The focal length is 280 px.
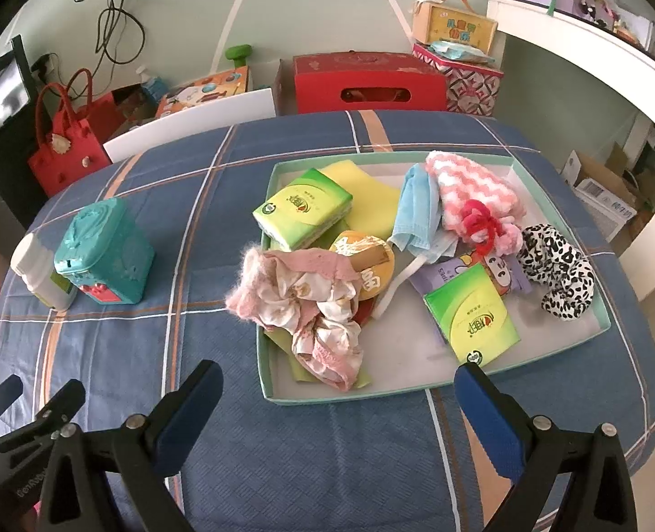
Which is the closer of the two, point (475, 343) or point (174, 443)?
point (174, 443)

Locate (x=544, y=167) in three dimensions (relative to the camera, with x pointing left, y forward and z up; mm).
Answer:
(-338, 320, 162)

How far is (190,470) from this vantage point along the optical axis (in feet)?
0.46

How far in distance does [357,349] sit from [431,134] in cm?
34.7

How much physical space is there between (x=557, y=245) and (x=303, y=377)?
0.23m

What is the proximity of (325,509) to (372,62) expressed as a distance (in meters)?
0.75

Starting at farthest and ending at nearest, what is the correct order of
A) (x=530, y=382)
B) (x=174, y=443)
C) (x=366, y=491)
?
(x=530, y=382) → (x=366, y=491) → (x=174, y=443)

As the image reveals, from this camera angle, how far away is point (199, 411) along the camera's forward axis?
0.08 metres

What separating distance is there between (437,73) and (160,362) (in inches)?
27.85

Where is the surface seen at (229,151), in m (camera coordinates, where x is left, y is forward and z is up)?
(0.143, 0.365, 0.168)

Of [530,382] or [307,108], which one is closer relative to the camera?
[530,382]

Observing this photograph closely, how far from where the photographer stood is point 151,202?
0.32m

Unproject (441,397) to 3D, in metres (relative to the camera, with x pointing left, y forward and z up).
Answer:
(-0.079, 0.166, -0.091)

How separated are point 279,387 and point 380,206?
0.537ft

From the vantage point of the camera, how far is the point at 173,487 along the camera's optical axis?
13.1 cm

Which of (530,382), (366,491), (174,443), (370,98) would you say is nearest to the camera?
(174,443)

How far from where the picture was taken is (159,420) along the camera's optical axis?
0.06 m

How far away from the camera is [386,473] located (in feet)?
0.46

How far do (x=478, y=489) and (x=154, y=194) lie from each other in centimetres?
47.3

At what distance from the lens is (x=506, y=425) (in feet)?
0.19

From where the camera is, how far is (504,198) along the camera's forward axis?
0.20 metres

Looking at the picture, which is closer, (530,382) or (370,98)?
(530,382)

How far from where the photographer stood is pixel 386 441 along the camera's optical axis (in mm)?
153
